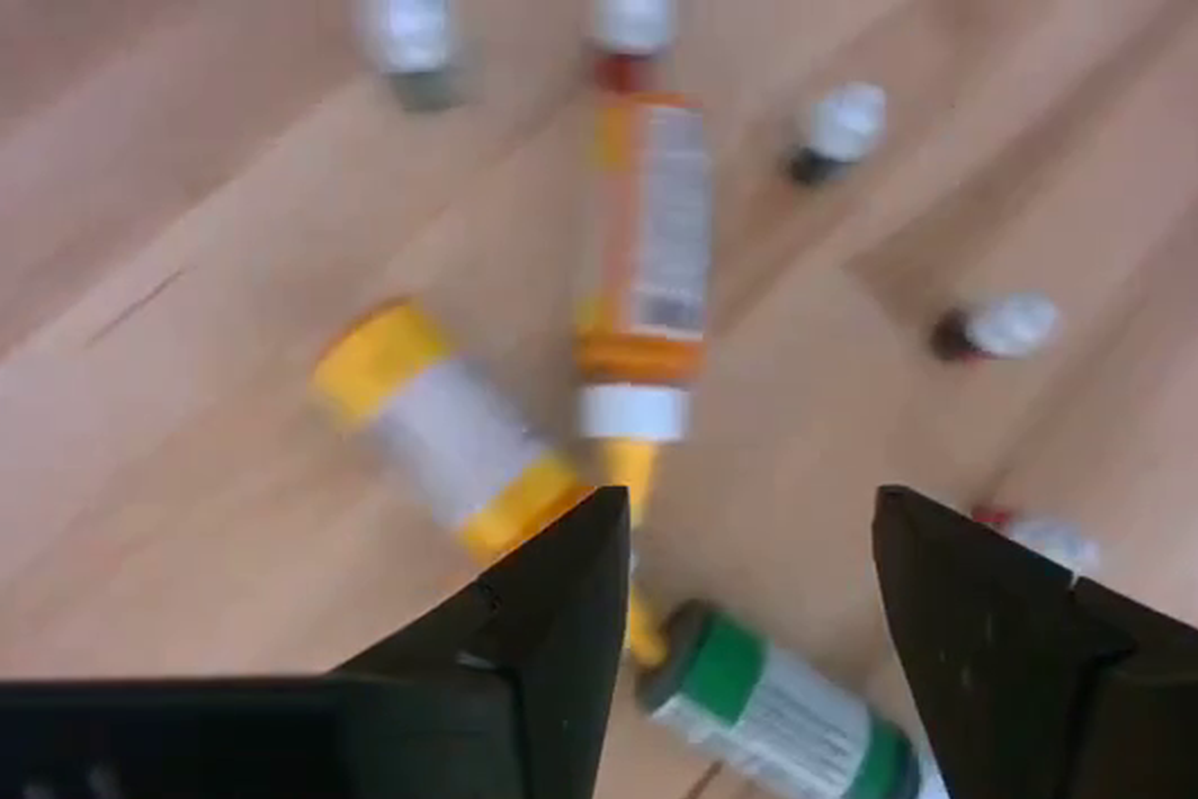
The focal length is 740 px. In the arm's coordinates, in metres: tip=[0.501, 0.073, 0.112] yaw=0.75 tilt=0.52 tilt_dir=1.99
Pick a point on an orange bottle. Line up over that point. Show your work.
Orange bottle: pixel (647, 226)
Where the gripper would land: (666, 516)
Offset right in the picture ≈ -0.011 m
Offset up in the picture ≈ 0.076 m
Picture right, in the arm's axes = (cos(yaw), sin(yaw)) = (cos(0.75), sin(0.75)) = (0.732, 0.682)
Picture up, in the arm's axes = (-sin(yaw), cos(yaw)) = (-0.682, 0.732)
Move = offset right · picture right + offset up · picture up = -0.011 · (0.732, 0.682) + 0.076 · (-0.682, 0.732) = (-0.060, 0.048) m
New position = tip + move = (0.501, 0.073) + (-0.060, 0.048) = (0.441, 0.121) m
Distance to move = √((-0.060)² + 0.048²) = 0.077 m
Already lined up (within 0.02 m)? 0.077 ≥ 0.02, so no
